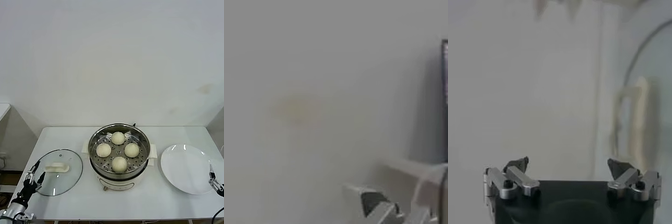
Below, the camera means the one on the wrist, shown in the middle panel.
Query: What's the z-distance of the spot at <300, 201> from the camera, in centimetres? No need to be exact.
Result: Depth: 73 cm.
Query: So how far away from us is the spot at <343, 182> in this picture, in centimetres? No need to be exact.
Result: The camera is 77 cm from the spot at <343, 182>.
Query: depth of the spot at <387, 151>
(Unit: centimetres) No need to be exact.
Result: Close to 80 cm.
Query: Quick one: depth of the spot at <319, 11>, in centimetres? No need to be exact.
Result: Its depth is about 74 cm.
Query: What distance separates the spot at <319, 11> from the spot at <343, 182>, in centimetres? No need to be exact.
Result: The distance is about 35 cm.
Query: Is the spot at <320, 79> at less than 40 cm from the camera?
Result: No
